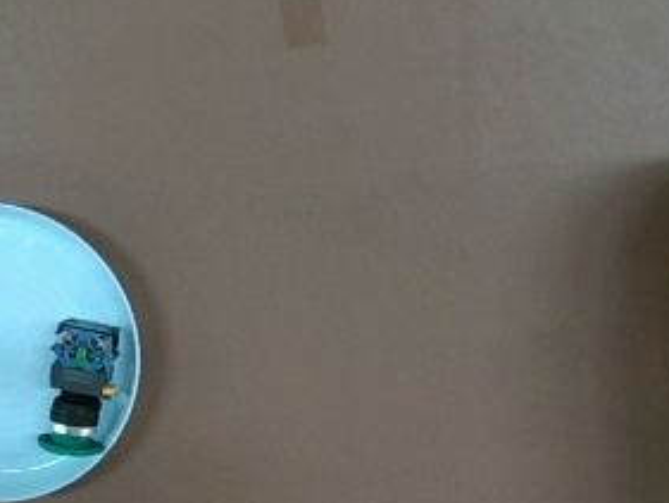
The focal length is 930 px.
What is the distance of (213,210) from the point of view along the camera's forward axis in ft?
1.828

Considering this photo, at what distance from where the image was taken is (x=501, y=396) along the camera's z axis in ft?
1.860

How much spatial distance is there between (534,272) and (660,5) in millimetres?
170

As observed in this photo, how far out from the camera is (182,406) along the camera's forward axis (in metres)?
0.566

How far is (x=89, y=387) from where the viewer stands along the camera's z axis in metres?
0.531

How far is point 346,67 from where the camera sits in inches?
21.72

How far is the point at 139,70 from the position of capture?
551mm

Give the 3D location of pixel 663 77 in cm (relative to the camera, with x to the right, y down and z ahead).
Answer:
(19.1, -10.1, 55.4)

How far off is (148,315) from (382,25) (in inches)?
8.77

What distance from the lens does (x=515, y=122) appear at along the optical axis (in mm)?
555

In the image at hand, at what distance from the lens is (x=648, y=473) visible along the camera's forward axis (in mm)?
571

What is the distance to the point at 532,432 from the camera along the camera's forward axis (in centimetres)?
56.9

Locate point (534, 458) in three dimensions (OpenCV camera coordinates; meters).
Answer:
(0.123, 0.128, 0.570)

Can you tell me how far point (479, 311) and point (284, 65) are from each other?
18.8 cm

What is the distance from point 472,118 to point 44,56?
0.258 metres

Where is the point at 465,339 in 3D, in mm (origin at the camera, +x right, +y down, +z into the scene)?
(79, 54, 564)

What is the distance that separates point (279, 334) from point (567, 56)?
0.777 ft

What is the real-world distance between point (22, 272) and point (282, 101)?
189mm
